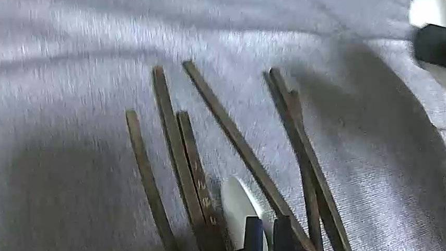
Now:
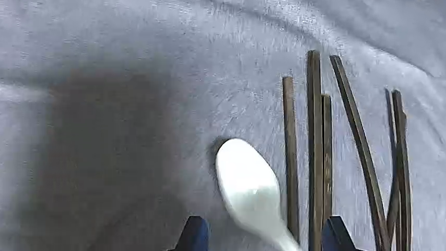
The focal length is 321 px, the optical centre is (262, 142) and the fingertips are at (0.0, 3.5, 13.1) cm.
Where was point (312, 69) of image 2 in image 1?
[159, 89]
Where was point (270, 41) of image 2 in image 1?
[106, 78]
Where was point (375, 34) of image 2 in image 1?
[237, 17]
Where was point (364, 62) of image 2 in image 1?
[226, 53]
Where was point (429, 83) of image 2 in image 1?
[319, 43]
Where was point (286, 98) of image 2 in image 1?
[133, 136]
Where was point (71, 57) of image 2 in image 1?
out of view
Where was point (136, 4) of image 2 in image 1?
out of view
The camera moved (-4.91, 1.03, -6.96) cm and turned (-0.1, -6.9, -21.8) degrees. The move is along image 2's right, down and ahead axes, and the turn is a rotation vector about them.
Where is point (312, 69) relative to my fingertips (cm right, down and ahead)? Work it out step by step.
In image 1: (159, 89)
Lens distortion: small
Without the rotation = (159, 89) rotated by (0.1, 6.9, 21.8) degrees = (225, 63)
Shift in x = 225 - 312 = -87 px
Pixels from centre = 225 - 262 = -37 px
Depth = (focal length × move right - pixels from centre × move ahead) / shift = (321 × (-4.91) - (-37) × (-6.96)) / (-87) = (-1576.11 - 257.52) / (-87) = -1833.63 / (-87) = 21.1 cm
Right of the camera ≈ 3.4 cm
Down from the camera ≈ -5.0 cm
Offset = (right, down, depth) - fingertips = (3.4, -5.0, 21.1) - (0.0, 3.5, 13.1) = (3.4, -8.5, 8.0) cm
Between the fingers? no
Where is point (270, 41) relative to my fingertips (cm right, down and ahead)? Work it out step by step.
In image 1: (106, 78)
Lens distortion: too large to triangulate
Depth by eye ≈ 21.4 cm
Right of the camera ≈ 0.6 cm
Down from the camera ≈ -7.0 cm
Offset = (right, down, depth) - fingertips = (0.6, -7.0, 21.4) - (0.0, 3.5, 13.1) = (0.6, -10.5, 8.3) cm
Between the fingers? no
